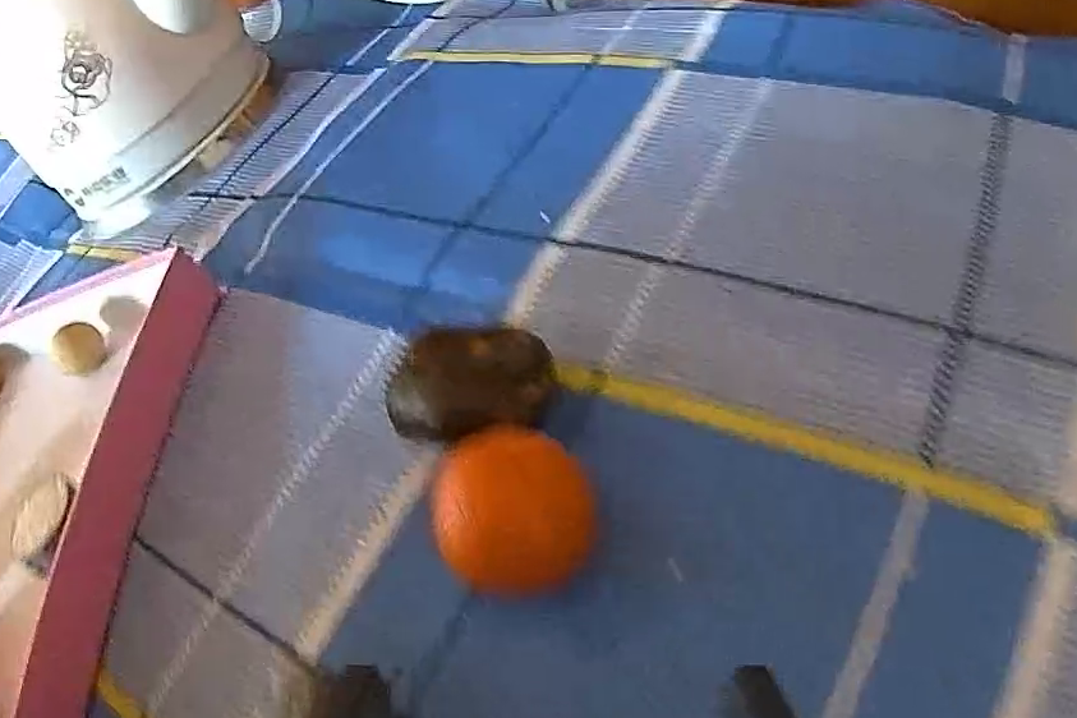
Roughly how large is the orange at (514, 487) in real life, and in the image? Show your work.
True span ~ 4.0 cm
Endpoints: (514, 426), (514, 594)
Span in the image = 594 - 426 = 168 px
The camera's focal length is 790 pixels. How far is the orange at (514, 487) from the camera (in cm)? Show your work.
Depth = focal length * true span / span in the image = 790 * 4.0 / 168 = 18.8 cm
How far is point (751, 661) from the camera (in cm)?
17.6
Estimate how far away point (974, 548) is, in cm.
17.0
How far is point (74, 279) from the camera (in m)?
0.384
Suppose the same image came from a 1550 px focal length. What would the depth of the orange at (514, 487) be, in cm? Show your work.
Depth = focal length * true span / span in the image = 1550 * 4.0 / 168 = 36.9 cm
